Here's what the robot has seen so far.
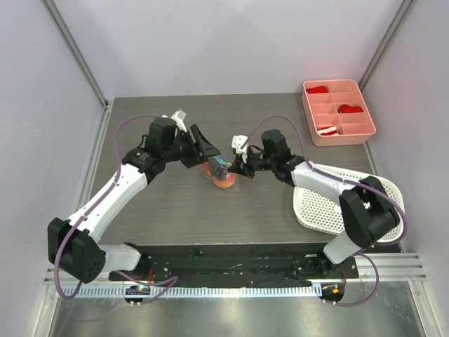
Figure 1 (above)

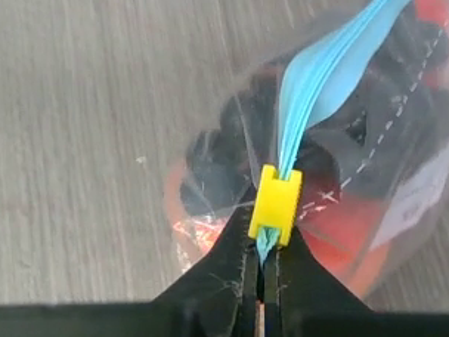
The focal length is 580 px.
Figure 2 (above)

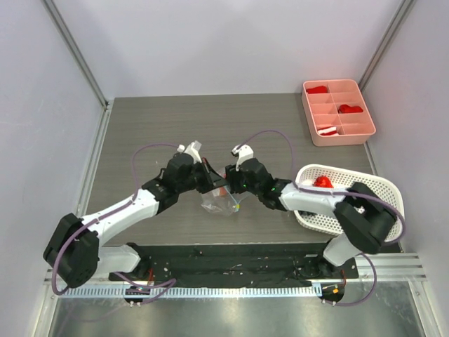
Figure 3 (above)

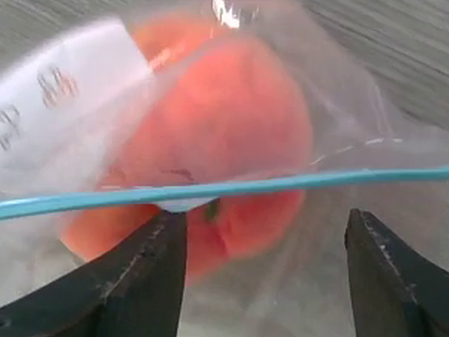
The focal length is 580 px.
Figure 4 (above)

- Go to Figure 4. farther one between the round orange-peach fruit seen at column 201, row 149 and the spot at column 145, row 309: round orange-peach fruit seen at column 201, row 149
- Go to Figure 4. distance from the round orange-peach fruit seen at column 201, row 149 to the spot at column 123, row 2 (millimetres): 115
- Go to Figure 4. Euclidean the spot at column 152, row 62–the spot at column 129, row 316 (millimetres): 69
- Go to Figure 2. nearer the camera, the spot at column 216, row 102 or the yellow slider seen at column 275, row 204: yellow slider seen at column 275, row 204
